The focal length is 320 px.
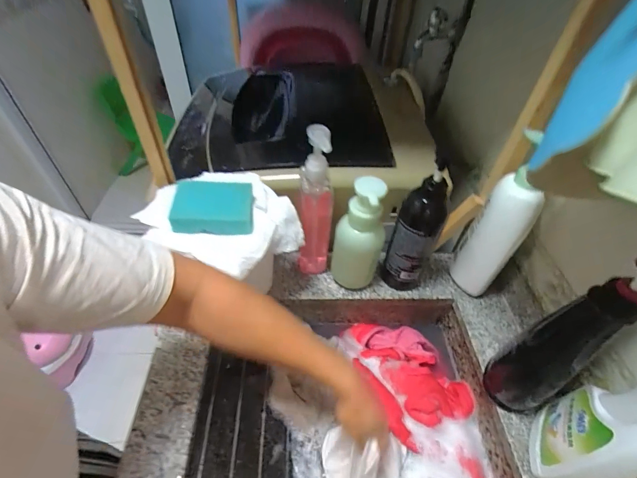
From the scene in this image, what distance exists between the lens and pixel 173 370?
447 mm

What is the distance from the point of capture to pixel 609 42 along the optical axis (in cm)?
25.7

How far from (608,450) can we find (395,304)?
0.302 meters

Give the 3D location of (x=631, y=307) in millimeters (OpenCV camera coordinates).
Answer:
(291, 64, 301)

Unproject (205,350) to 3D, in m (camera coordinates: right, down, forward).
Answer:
(-0.163, 0.160, 0.467)

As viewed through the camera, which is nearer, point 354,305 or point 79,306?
point 79,306

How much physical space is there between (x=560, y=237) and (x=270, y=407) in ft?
1.578

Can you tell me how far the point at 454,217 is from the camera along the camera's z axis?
563 mm

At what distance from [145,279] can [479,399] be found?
1.603 feet

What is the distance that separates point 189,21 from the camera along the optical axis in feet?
3.017

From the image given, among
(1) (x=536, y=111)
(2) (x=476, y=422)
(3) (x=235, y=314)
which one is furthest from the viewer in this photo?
(2) (x=476, y=422)

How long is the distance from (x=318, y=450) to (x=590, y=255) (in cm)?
46.3

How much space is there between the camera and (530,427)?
415 millimetres

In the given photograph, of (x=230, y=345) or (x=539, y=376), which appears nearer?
(x=230, y=345)

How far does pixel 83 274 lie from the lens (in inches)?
9.00

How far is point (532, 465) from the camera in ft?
1.261

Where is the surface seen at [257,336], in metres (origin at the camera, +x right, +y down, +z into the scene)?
(-0.063, 0.100, 0.333)

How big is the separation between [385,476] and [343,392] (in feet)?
0.692

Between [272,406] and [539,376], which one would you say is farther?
[272,406]

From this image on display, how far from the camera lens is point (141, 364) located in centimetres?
111.8

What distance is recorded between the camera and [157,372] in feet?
1.460

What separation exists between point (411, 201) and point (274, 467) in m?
0.413

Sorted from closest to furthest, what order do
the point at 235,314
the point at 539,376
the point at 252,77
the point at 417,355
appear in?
the point at 235,314
the point at 539,376
the point at 417,355
the point at 252,77
